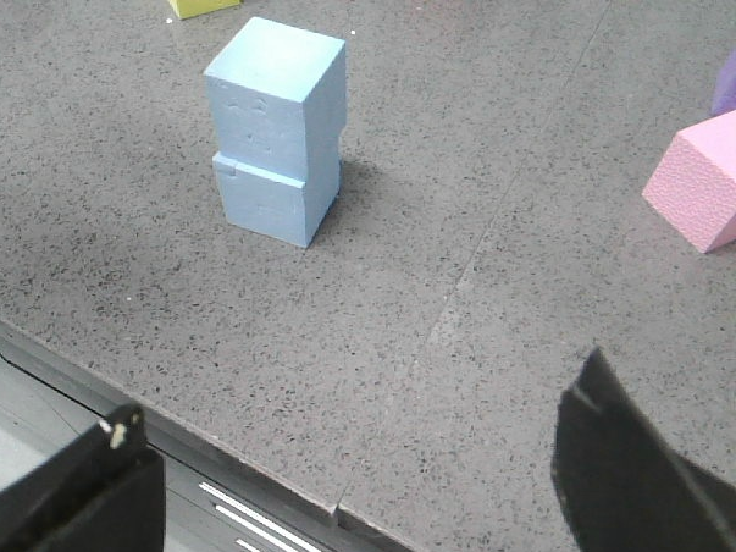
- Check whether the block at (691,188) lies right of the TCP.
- yes
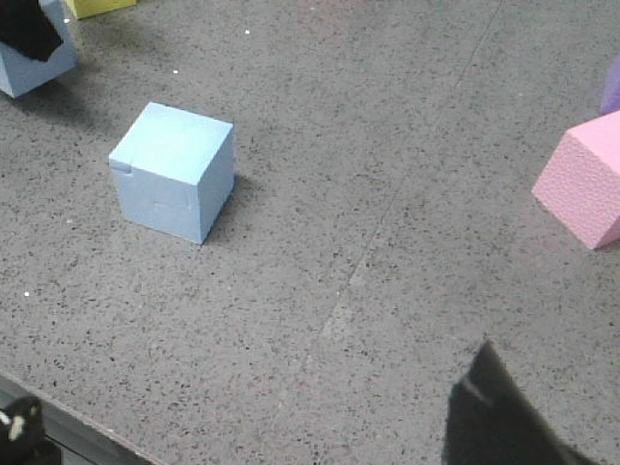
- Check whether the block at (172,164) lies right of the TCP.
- no
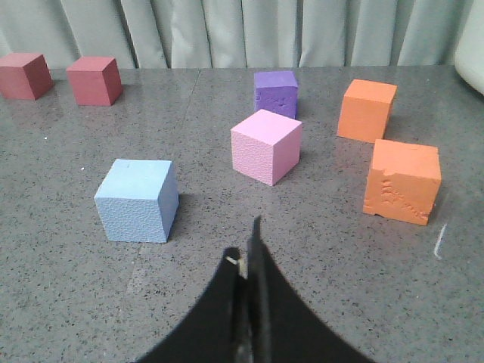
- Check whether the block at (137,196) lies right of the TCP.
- no
